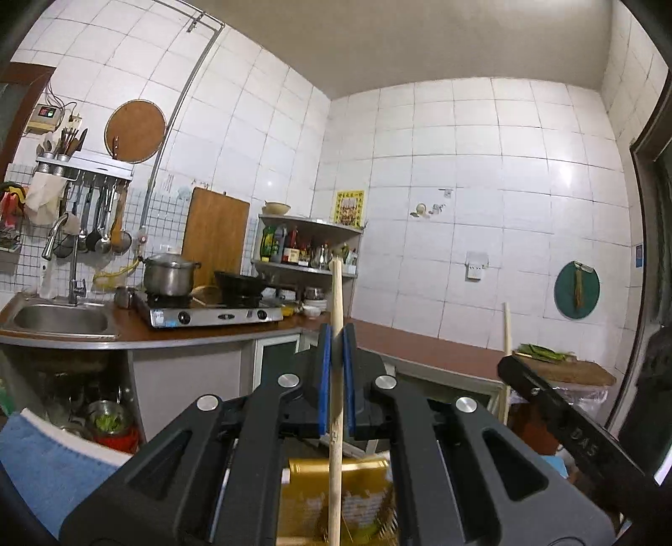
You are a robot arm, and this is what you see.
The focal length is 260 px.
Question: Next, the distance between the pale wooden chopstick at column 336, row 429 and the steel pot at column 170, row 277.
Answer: 1.066 metres

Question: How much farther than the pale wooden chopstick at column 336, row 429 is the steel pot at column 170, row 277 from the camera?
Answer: 0.818 metres

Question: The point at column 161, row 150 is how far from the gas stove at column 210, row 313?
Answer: 0.928 metres

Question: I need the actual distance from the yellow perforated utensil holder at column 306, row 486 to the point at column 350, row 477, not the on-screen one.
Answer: 0.046 metres

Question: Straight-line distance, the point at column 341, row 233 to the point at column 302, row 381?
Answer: 1.807 metres

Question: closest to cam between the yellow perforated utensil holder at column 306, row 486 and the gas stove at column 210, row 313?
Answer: the yellow perforated utensil holder

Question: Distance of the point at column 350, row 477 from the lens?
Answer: 0.199 metres

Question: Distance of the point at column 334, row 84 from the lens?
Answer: 1.920 metres

